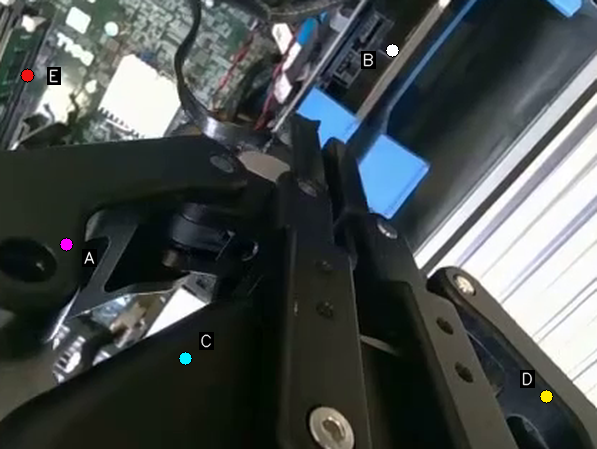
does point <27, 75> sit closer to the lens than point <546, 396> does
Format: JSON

{"result": false}

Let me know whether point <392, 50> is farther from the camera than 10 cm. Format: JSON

{"result": true}

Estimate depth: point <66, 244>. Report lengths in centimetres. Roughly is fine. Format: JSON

{"result_cm": 8}

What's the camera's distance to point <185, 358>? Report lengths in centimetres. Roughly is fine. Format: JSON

{"result_cm": 8}

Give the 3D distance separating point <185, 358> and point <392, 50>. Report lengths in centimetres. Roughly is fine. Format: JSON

{"result_cm": 14}

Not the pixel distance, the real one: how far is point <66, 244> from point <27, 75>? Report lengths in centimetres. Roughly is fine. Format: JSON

{"result_cm": 33}

